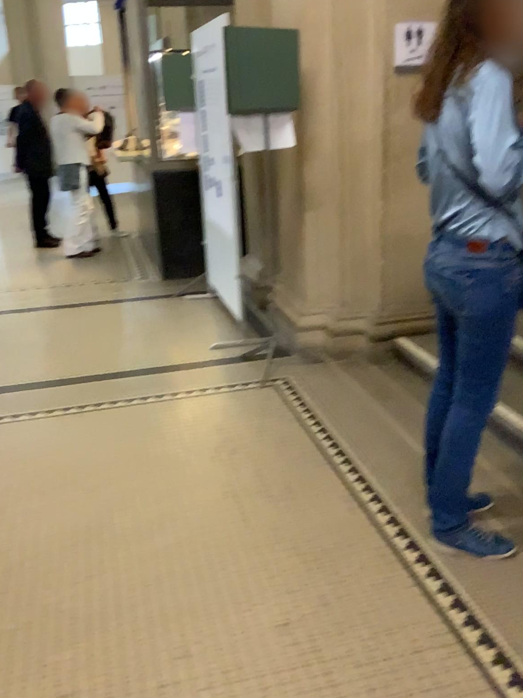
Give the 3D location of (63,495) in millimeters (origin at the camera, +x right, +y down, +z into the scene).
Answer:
(-807, 595, 2921)

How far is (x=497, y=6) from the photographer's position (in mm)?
2028

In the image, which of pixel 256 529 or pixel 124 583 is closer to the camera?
pixel 124 583

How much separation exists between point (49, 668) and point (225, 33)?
2.98 meters

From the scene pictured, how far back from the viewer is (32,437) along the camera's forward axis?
346 cm

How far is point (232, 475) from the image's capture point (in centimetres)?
302

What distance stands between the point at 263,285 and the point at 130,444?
68.1 inches

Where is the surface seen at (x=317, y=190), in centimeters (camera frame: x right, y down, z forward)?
(33, -93, 419)

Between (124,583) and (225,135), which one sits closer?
(124,583)

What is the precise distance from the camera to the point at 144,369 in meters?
4.22

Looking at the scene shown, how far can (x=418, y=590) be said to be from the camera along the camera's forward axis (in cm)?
225

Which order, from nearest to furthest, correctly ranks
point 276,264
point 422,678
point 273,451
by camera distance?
point 422,678
point 273,451
point 276,264

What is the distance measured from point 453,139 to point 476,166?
131 millimetres

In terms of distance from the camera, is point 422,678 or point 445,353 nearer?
point 422,678

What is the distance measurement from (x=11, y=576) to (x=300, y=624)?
100 centimetres

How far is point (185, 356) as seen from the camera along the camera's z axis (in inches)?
174

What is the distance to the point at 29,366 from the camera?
14.2 feet

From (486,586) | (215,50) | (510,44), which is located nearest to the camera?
(510,44)

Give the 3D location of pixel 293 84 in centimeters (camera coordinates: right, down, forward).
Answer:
(17, -142, 383)

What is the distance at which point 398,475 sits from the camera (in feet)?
9.61

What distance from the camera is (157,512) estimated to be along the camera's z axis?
109 inches

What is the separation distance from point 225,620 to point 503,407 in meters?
1.65

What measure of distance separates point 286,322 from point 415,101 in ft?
7.99
